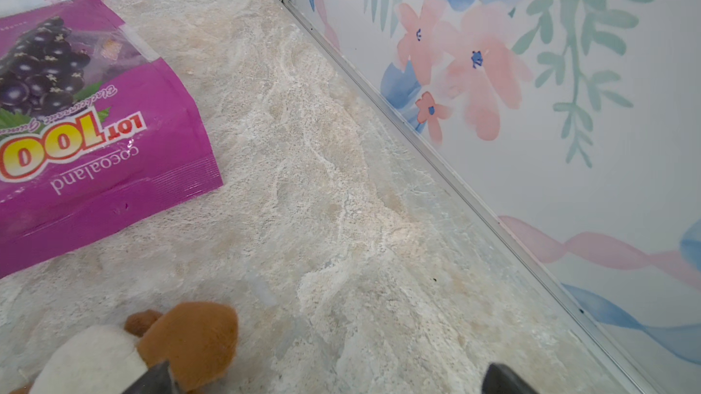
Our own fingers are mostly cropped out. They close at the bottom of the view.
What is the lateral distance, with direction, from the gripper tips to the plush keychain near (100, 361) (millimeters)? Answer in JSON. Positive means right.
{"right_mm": -106}
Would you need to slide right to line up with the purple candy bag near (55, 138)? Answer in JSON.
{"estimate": false}
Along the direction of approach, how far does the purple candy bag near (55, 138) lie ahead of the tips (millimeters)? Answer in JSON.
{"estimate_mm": 108}
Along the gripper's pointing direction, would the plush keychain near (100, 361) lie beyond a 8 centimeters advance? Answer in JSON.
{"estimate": false}
